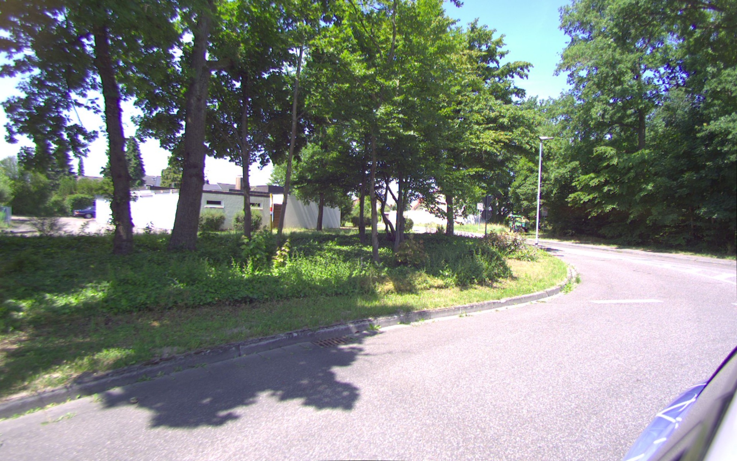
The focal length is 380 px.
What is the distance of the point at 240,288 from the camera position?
21.2 ft

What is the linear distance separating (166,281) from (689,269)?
1616 centimetres

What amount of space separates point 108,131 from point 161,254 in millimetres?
2839

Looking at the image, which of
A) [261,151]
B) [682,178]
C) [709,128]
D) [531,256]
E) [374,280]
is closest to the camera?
[374,280]

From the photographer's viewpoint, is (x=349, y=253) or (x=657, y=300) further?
(x=349, y=253)

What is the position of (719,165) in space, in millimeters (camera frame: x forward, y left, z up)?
(18549, -17332, 2825)

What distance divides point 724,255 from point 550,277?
15783 millimetres

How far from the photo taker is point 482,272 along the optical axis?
27.7ft

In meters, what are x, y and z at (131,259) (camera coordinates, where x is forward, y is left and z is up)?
(7.97, 4.85, -0.67)

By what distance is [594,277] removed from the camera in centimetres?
1074

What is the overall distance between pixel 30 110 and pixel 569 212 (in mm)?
31997

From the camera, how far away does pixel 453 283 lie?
7.88 meters

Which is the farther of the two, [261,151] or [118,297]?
[261,151]

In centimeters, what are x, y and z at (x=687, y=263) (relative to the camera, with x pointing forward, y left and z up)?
(1579, -1342, -148)

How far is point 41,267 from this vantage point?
22.2 ft

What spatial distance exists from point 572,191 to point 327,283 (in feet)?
95.1

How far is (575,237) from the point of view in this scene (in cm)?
3001

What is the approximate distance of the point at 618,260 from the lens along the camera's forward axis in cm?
1576

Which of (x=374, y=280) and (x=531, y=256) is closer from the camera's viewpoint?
(x=374, y=280)

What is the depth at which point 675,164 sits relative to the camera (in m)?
20.3

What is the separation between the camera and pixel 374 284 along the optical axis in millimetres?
6941

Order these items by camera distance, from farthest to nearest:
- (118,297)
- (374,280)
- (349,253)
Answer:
(349,253)
(374,280)
(118,297)

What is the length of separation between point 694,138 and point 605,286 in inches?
652
